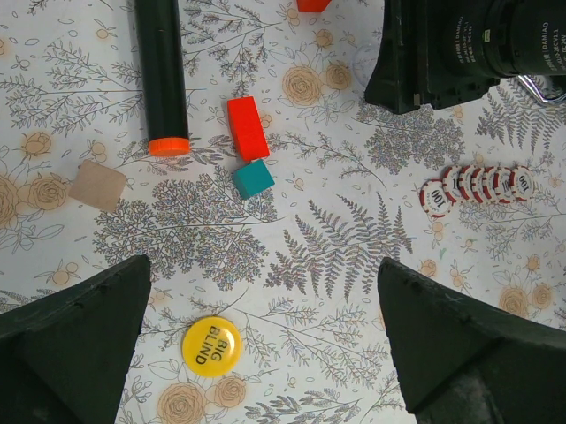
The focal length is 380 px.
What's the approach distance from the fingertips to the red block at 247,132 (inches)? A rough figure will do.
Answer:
7 in
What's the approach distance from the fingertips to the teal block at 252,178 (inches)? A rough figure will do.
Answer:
6 in
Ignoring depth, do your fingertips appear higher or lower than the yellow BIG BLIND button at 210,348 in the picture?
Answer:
higher
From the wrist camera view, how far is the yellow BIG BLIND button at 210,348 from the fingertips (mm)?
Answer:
197 mm
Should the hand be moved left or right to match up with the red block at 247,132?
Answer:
left
